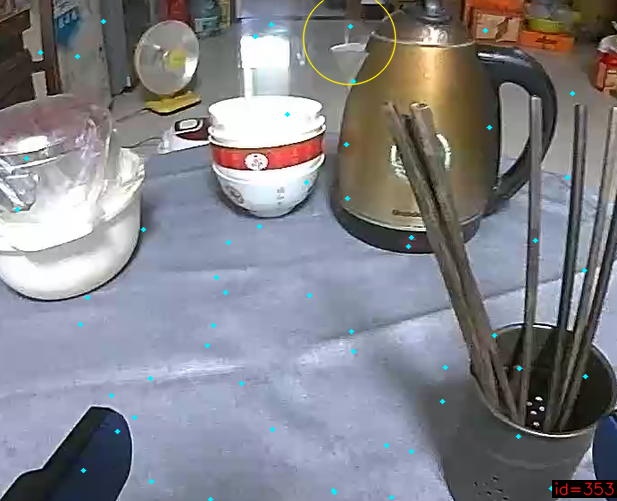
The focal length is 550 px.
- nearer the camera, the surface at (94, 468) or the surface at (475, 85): the surface at (94, 468)
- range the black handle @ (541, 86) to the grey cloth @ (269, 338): 0.35 m
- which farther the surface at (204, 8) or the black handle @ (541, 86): the surface at (204, 8)
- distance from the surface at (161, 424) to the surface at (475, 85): 0.39 m
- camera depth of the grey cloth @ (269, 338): 0.44 m
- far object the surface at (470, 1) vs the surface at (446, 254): the surface at (470, 1)
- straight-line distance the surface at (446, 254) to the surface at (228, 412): 0.20 m
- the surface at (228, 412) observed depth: 0.38 m
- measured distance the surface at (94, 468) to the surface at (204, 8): 4.26 m
